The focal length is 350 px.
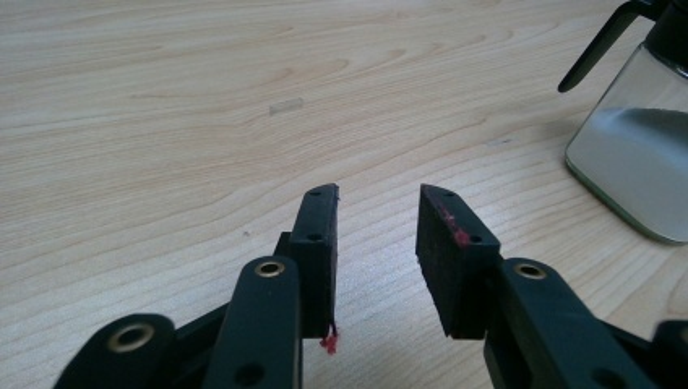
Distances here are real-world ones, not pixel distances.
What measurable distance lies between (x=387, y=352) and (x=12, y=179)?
0.179 meters

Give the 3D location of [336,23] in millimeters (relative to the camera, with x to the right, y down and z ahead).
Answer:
(-7, -144, 294)

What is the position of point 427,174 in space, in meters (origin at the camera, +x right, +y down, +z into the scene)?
(0.043, -0.011, 0.181)

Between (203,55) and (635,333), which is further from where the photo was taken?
(203,55)

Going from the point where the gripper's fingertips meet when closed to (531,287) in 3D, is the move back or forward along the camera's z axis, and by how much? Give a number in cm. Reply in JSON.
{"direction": "back", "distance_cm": 5.0}

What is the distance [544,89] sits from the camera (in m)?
0.249

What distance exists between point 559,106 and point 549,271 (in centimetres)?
21.1

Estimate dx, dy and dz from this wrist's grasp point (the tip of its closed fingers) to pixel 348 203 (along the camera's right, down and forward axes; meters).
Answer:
(-0.008, -0.004, 0.051)

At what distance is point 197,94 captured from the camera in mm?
211

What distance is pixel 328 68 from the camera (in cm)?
24.4

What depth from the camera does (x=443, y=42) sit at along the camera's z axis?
0.937ft

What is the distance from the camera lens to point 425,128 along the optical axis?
0.207 metres

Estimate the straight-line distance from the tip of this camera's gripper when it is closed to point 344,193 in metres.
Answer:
0.056

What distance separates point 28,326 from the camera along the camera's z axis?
11.7 centimetres

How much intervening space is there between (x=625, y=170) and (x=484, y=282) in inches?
5.95

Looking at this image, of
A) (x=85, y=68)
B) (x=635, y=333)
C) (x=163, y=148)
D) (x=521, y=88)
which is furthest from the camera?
(x=521, y=88)

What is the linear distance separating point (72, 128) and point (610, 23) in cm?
27.4

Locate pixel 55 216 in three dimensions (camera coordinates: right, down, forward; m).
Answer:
(-0.121, 0.009, 0.146)

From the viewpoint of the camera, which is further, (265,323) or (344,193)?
(344,193)

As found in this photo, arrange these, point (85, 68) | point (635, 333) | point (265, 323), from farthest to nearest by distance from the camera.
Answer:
point (85, 68) → point (635, 333) → point (265, 323)

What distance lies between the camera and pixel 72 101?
197 mm

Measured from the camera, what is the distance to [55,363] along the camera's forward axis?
110 millimetres

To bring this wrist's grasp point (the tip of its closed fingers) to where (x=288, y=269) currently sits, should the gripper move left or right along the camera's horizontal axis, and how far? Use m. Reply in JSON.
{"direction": "left", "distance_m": 0.021}

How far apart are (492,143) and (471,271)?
0.488ft

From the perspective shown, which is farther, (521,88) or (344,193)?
(521,88)

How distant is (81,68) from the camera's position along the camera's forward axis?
22.0cm

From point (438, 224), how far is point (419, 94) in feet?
0.541
